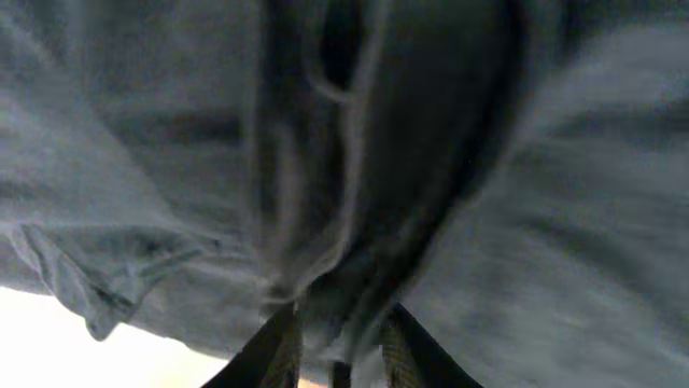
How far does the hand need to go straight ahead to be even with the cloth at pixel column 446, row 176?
0.4 in along the approach axis.

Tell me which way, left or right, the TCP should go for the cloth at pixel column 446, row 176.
I'm going with right.

